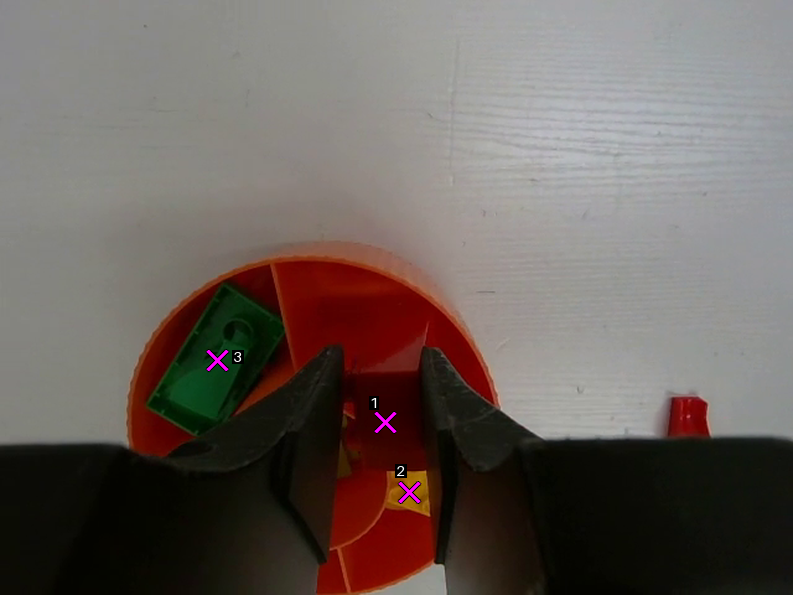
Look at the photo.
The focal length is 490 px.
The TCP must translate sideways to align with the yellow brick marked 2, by 1.0cm right.
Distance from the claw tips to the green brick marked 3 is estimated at 7.2cm.
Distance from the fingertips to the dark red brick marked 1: 2.4cm.
